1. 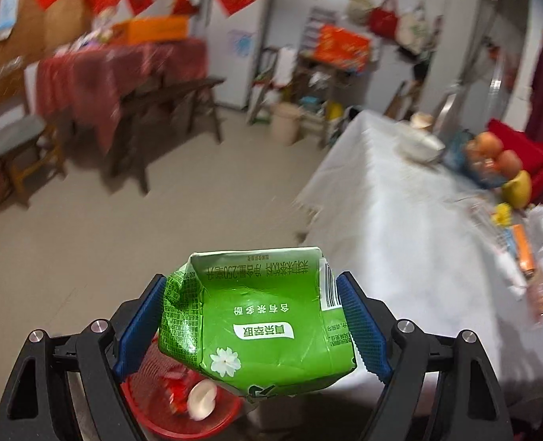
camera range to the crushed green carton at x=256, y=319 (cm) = 10
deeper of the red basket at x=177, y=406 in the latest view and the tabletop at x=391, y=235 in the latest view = red basket
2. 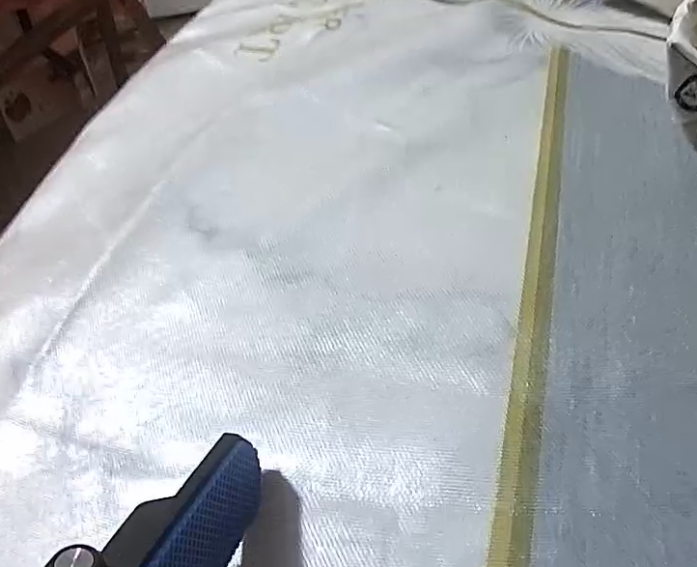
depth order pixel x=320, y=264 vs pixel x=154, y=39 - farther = pixel x=154, y=39
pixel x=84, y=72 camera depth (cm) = 180
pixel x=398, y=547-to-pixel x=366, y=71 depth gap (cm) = 13
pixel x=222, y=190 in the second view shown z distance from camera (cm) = 20
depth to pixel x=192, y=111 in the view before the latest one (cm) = 168
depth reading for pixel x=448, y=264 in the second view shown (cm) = 15
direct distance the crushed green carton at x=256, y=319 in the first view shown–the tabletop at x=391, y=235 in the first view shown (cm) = 22
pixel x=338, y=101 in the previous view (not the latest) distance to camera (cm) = 204
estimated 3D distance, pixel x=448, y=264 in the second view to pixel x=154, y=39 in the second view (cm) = 178
